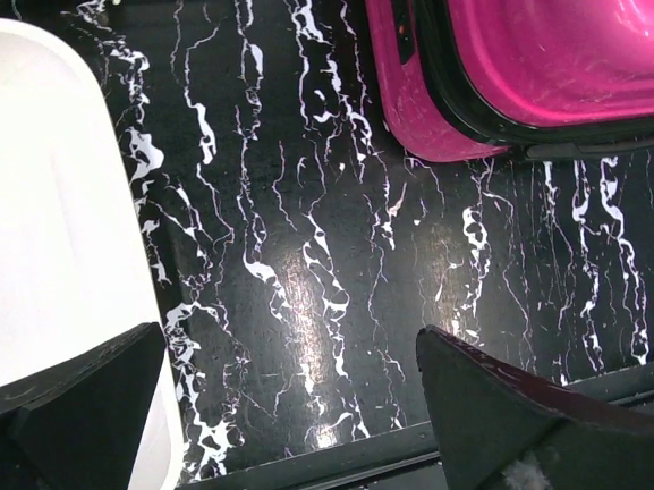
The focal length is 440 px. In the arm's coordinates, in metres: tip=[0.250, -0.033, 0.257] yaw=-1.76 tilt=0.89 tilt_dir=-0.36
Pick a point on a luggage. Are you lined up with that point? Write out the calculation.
Luggage: at (549, 79)
Going straight down, the gripper lands at: (231, 298)
Offset right in the picture ~ 0.165 m
Offset up in the picture ~ 0.133 m
Picture right, in the arm's axes = (cos(yaw), sin(yaw)) = (cos(-1.76), sin(-1.76)) = (-0.188, -0.982)
Picture up, in the arm's axes = (-sin(yaw), cos(yaw)) = (0.982, -0.188)
Move = offset right * picture right + offset up * picture up = 0.165 * (-0.188, -0.982) + 0.133 * (0.982, -0.188) = (0.100, -0.187) m
New position = tip + move = (0.250, -0.033) + (0.100, -0.187) = (0.350, -0.220) m
Distance to move = sqrt(0.100**2 + (-0.187)**2) = 0.212 m
Lined up (within 0.02 m)? 0.212 >= 0.02, so no
